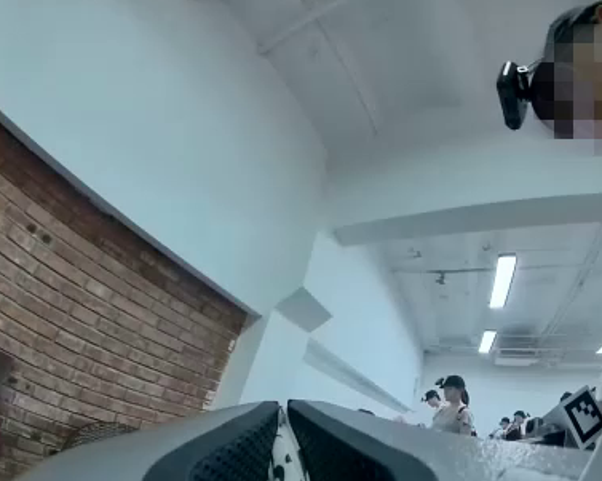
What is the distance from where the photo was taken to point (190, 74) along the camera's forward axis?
1151 millimetres

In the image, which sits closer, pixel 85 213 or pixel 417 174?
pixel 85 213

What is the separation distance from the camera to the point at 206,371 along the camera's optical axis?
1109 mm

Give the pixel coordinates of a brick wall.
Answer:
[16, 269]

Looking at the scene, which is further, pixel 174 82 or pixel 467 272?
pixel 467 272

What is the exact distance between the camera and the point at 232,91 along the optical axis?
139.6 cm

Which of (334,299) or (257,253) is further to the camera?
(334,299)

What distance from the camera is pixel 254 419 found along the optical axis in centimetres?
8.1

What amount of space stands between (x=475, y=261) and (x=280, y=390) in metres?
2.940

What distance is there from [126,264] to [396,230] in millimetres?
1511

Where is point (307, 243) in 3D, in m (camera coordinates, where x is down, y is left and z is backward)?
(0.019, -0.041, -1.529)

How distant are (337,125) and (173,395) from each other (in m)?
2.363

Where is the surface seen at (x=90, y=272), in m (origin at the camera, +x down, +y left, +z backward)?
(0.101, 0.847, -0.768)

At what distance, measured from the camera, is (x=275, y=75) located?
5.984 feet

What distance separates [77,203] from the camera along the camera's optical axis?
765mm

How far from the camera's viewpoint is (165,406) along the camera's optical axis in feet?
2.877

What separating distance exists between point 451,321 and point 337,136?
152.49 inches

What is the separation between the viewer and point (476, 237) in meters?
2.560
